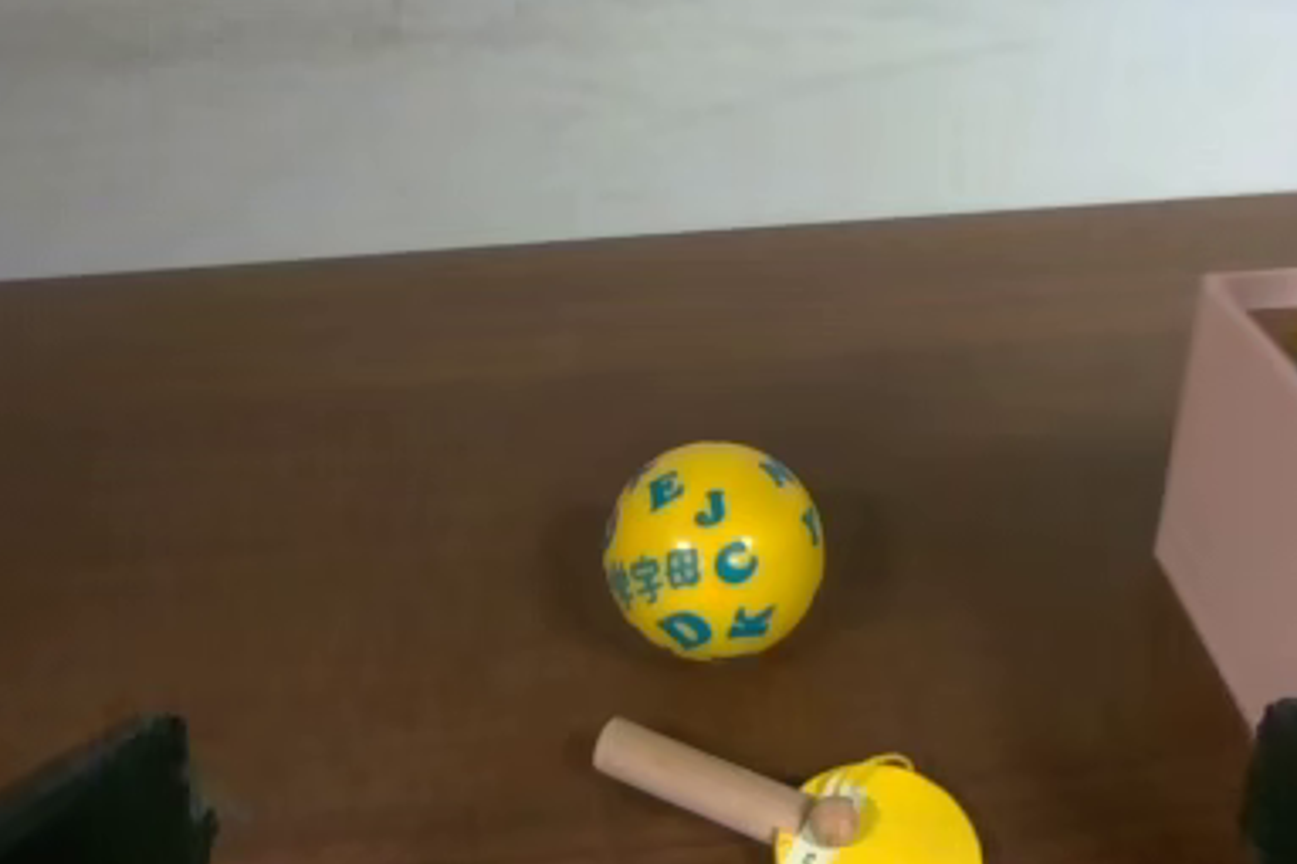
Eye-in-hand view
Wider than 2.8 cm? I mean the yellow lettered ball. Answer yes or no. yes
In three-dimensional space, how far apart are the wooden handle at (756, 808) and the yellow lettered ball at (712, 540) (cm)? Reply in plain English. The direct distance between the wooden handle at (756, 808) and the yellow lettered ball at (712, 540) works out to 7.6 cm.
